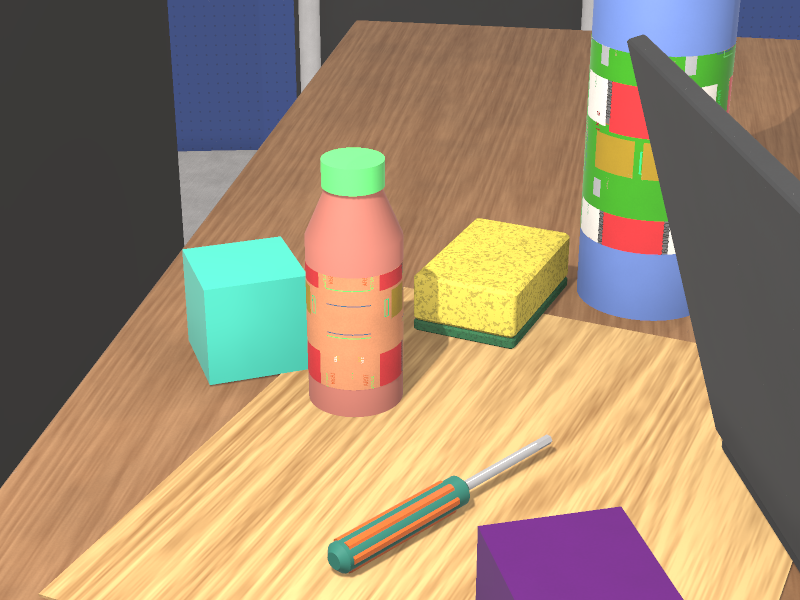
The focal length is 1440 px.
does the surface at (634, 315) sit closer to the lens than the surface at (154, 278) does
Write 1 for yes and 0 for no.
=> 1
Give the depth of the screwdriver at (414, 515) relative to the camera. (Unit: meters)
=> Around 0.605 m
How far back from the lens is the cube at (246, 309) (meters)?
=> Around 0.720 m
